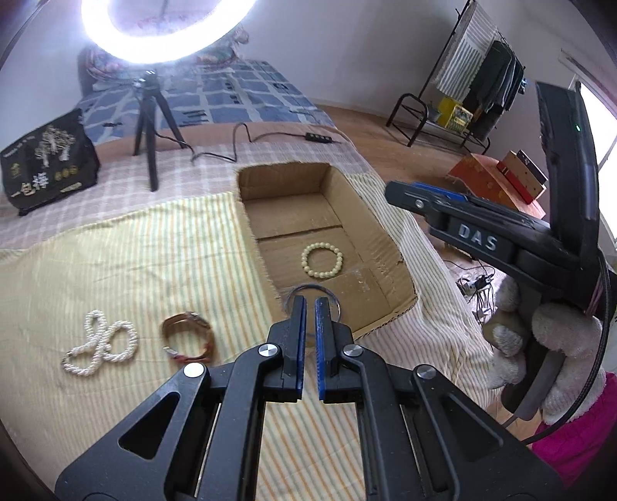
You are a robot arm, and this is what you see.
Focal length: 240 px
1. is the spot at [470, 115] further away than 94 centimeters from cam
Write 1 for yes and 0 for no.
1
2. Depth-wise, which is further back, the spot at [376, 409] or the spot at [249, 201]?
The spot at [249, 201] is further.
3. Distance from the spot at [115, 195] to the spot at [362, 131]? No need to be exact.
Around 159 centimeters.
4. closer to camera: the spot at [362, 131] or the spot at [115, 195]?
Closer: the spot at [115, 195]
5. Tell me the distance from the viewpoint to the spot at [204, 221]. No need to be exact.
Somewhere near 32 centimeters.
